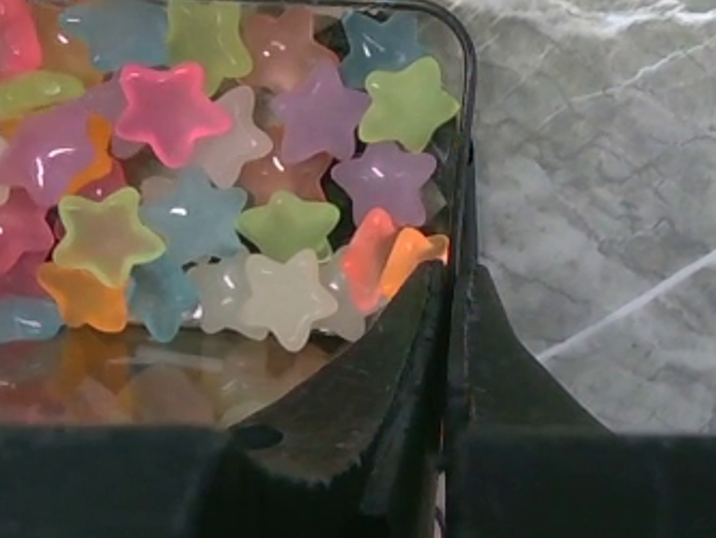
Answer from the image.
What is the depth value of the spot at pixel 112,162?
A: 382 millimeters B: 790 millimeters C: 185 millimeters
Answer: C
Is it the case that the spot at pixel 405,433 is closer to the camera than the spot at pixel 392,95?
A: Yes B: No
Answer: A
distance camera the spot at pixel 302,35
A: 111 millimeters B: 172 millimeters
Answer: B
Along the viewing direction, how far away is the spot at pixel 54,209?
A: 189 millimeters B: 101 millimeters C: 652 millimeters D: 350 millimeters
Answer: A
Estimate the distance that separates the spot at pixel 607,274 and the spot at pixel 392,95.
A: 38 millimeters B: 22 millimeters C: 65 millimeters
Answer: C
